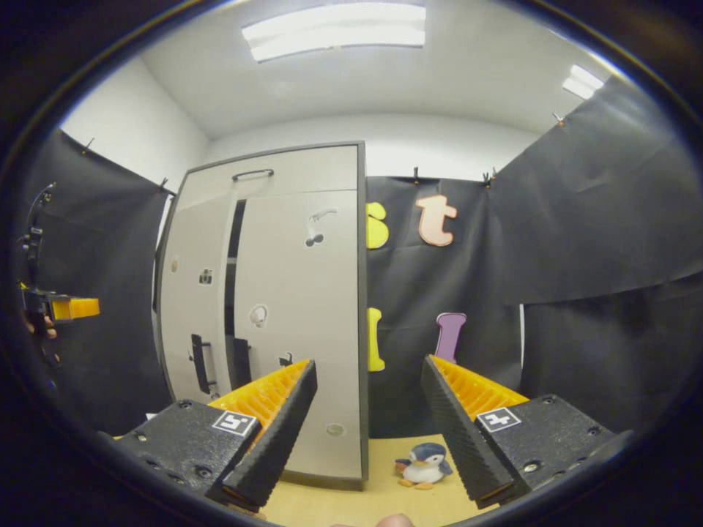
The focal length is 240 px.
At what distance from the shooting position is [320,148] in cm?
51.7

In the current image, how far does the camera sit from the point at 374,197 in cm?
107.4

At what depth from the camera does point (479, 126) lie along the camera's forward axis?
4.921 feet

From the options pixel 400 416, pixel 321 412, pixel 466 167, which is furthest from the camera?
pixel 466 167

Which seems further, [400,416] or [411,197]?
[411,197]

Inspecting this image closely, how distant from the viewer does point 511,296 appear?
79.6 cm

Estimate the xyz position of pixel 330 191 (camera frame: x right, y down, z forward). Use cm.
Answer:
(-4.6, -17.6, 48.0)

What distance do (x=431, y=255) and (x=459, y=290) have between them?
0.204m

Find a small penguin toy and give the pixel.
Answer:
[424,465]

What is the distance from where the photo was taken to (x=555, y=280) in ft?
1.827

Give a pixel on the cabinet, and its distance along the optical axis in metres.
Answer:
(304, 292), 0.431 metres

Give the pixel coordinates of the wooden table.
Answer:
(362,501)

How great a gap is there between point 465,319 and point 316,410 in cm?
73.5

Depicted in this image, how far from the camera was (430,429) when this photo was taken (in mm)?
774

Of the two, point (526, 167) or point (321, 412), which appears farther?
point (526, 167)

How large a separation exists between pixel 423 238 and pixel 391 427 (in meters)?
0.989

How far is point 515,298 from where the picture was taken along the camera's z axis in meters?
0.762

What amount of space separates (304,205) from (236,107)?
1885mm

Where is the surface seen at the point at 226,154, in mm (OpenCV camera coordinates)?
(-1124, -1107, 1664)

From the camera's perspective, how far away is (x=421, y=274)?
0.923m
